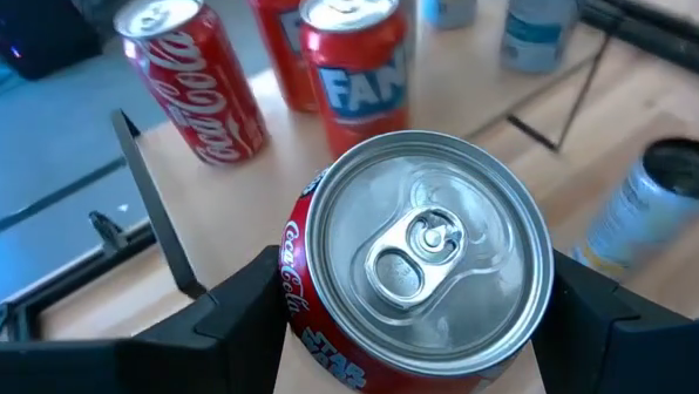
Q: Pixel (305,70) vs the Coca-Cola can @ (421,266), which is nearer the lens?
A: The Coca-Cola can @ (421,266)
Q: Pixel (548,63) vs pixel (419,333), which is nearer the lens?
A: Pixel (419,333)
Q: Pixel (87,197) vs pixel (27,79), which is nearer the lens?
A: Pixel (87,197)
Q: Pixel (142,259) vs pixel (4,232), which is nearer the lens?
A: Pixel (142,259)
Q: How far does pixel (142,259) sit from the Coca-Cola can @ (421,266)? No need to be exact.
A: 47 centimetres
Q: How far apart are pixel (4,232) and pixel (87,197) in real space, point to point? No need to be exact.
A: 37 centimetres
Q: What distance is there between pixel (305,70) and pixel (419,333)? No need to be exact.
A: 26 centimetres
